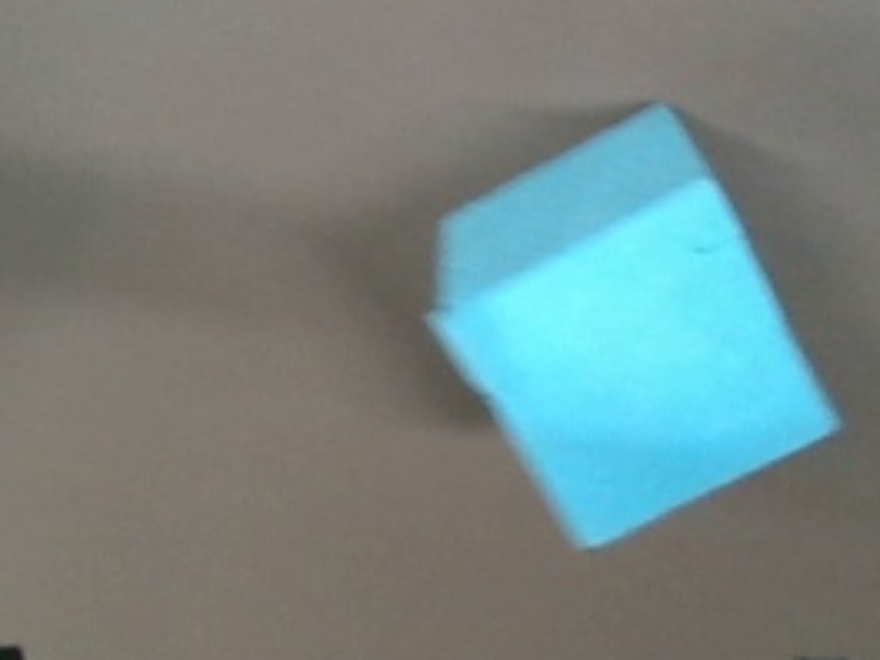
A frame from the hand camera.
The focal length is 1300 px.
**After mirroring the image left-to-right, is the light blue block seen at (628, 328) on the left or right side?**
Left.

**Suppose a half-photo thumbnail must exclude the light blue block seen at (628, 328). Which half, right or left, should it show?**
Left.

